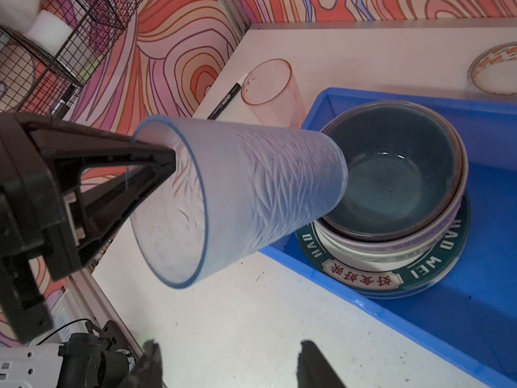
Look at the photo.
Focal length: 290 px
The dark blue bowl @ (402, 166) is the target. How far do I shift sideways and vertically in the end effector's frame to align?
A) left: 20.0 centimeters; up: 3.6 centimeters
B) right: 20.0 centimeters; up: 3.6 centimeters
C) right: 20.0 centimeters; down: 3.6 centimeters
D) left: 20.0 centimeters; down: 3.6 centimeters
C
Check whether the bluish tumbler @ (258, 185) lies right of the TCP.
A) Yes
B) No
A
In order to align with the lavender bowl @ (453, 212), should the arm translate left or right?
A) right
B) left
A
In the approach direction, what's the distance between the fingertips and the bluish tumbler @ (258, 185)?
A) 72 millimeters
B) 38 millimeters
A
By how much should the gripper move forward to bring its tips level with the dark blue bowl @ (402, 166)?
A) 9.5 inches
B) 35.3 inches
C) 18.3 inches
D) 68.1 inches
A
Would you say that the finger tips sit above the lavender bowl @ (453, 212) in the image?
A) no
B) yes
A
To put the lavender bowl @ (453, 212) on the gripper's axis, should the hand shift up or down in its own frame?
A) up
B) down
B
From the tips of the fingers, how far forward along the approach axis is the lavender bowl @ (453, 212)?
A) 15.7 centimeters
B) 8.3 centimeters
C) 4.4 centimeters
A
